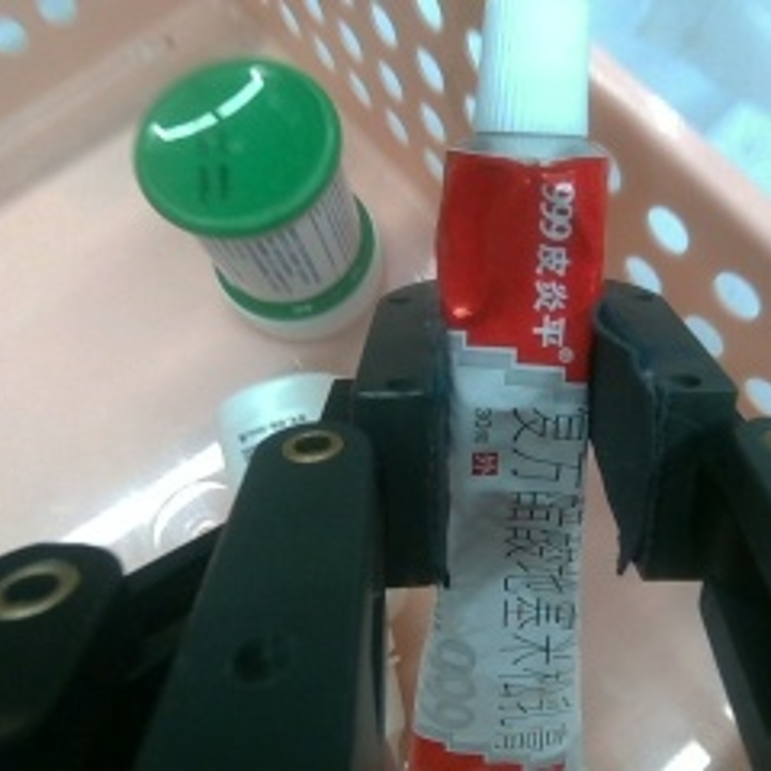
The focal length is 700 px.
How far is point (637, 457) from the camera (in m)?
0.08
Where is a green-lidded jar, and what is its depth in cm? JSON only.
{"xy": [239, 136], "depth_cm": 13.2}
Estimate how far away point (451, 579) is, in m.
0.10
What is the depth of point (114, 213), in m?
0.19
